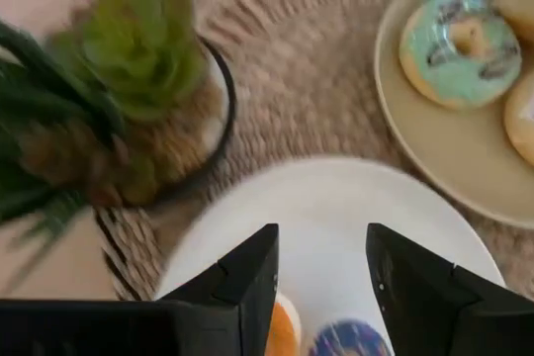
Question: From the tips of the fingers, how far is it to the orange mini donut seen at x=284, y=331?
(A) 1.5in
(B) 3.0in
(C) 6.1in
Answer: B

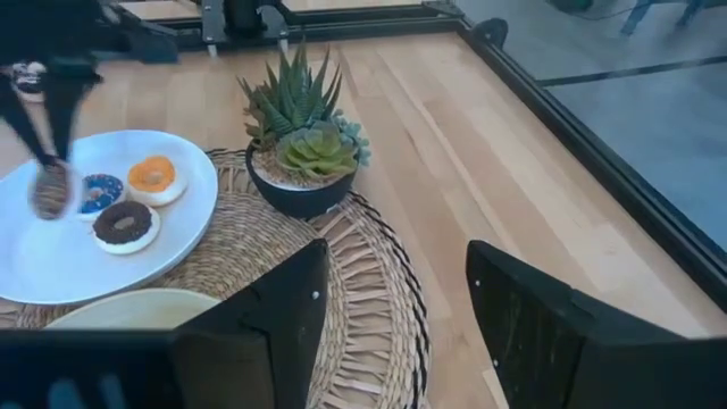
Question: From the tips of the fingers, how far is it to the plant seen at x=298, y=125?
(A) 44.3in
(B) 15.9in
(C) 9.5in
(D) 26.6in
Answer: C

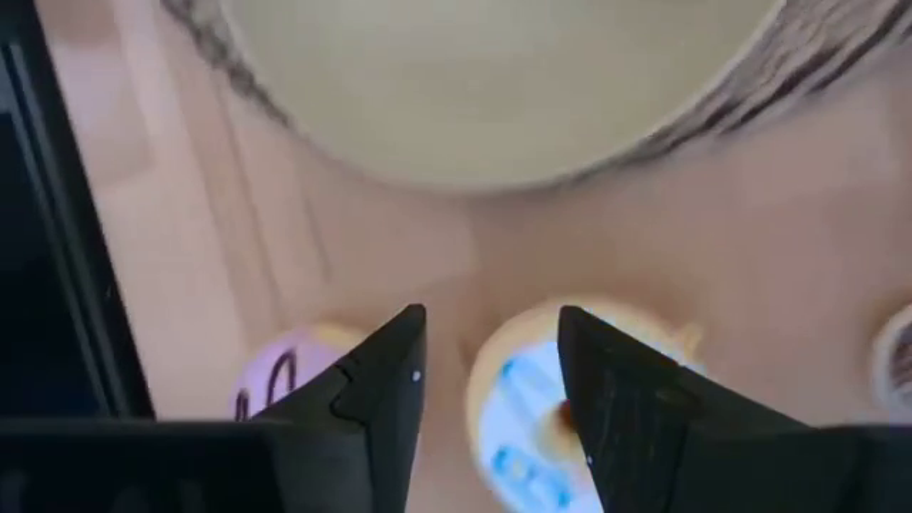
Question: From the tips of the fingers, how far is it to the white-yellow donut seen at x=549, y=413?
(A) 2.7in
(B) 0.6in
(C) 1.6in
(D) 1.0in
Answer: A

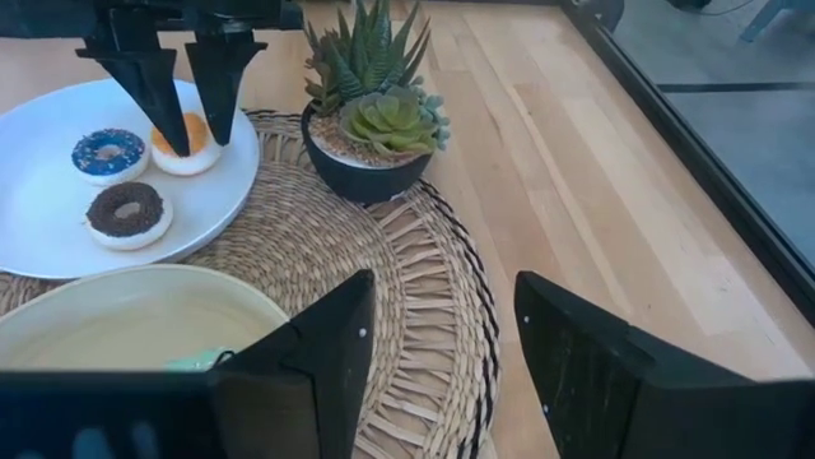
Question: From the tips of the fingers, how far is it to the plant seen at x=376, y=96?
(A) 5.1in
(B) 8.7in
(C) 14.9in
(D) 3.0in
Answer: B

